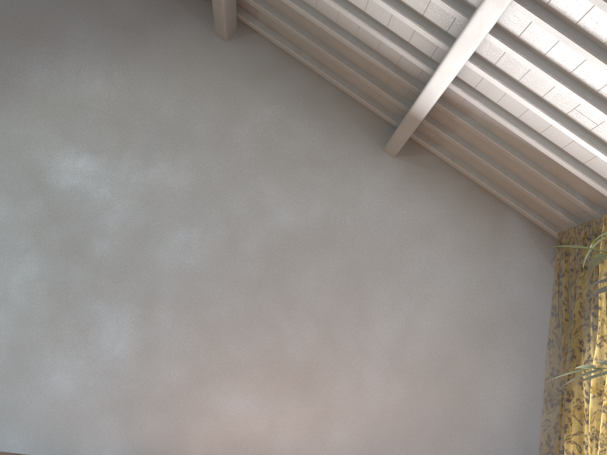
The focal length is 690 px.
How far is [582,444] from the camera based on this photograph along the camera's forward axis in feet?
69.4

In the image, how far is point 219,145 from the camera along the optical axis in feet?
21.8

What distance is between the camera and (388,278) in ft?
21.5

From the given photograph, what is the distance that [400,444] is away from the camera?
20.7 ft

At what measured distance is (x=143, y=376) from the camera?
6.23 meters

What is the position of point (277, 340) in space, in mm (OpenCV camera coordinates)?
(-237, 1054, 6378)

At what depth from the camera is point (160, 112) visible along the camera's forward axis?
263 inches

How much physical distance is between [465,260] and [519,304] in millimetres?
678

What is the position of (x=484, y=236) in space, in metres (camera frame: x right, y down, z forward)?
(1.78, 0.08, 6.71)

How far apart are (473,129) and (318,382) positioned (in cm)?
266

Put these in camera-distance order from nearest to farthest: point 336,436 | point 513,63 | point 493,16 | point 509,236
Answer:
point 493,16, point 513,63, point 336,436, point 509,236

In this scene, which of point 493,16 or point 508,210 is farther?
point 508,210

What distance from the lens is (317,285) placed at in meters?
6.50

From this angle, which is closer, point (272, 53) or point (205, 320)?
point (205, 320)

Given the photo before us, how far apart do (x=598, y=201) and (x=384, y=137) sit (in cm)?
213

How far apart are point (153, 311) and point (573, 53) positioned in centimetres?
414

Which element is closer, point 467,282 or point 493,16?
point 493,16

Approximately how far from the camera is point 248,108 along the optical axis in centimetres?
675

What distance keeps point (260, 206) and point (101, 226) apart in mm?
1479

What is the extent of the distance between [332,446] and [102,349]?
227cm

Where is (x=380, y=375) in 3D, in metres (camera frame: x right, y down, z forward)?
(0.72, 1.39, 6.39)

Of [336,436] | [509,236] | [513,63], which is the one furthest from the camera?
[509,236]

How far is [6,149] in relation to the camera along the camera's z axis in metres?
6.50
